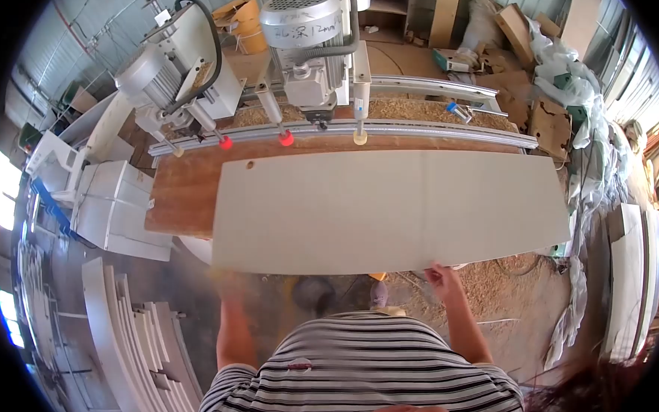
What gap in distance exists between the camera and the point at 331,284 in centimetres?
139.0

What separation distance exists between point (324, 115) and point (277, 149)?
25.0 centimetres

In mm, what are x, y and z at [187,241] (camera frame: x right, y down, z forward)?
(-588, 147, 810)

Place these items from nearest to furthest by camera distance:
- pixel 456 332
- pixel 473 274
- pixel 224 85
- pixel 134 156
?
pixel 456 332 → pixel 224 85 → pixel 473 274 → pixel 134 156

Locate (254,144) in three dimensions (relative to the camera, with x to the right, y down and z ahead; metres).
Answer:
(-0.270, -0.218, 0.771)

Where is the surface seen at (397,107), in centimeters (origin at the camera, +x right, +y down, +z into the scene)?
(23.8, -34.7, 73.0)

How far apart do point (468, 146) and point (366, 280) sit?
0.946m

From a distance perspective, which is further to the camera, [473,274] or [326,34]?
[473,274]

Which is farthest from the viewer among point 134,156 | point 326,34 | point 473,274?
point 134,156

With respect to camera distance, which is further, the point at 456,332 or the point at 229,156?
the point at 229,156

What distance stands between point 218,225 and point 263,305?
0.851 m

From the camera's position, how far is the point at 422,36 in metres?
2.022

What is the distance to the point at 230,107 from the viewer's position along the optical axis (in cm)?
75.4

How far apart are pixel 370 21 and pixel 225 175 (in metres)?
2.348

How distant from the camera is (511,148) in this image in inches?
26.35

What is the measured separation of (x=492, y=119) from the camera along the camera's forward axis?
70.8cm

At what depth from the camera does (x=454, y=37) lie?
5.290ft

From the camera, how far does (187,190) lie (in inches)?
29.79

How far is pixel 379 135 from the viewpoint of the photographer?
72.1 cm

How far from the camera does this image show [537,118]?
108.8 cm

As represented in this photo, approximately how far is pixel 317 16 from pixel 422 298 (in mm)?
1424

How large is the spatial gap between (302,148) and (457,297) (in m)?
0.651
